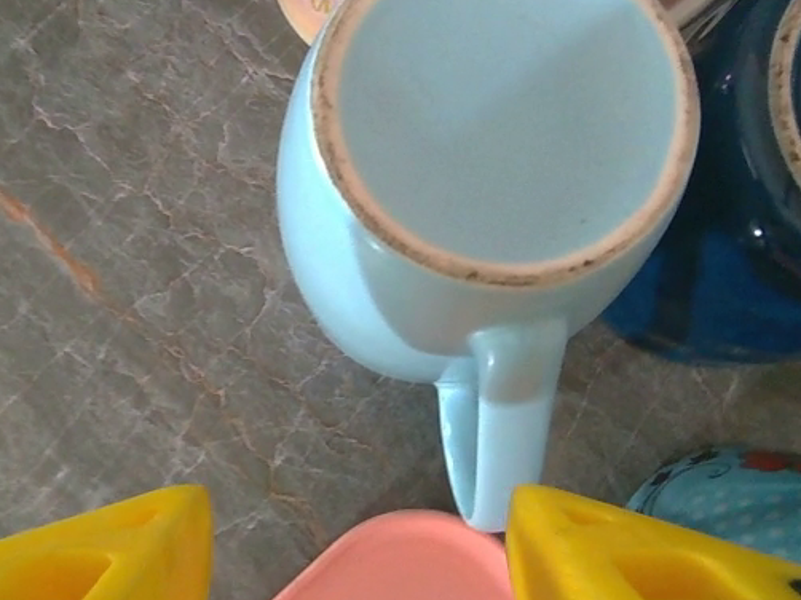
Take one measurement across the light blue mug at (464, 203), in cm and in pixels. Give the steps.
Actual size ≈ 5.8 cm
Endpoints: (288, 114), (625, 285)
Size in pixels = √((625 − 288)² + (285 − 114)²) = 378 px
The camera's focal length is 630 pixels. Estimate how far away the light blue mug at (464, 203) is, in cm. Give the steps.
Distance = focal length × actual size / size in pixels = 630 × 5.8 / 378 = 9.7 cm
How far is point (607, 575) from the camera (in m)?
0.065
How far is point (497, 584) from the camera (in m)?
0.173
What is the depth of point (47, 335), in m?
0.189
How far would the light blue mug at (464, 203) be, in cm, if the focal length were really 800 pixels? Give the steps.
Distance = focal length × actual size / size in pixels = 800 × 5.8 / 378 = 12.3 cm
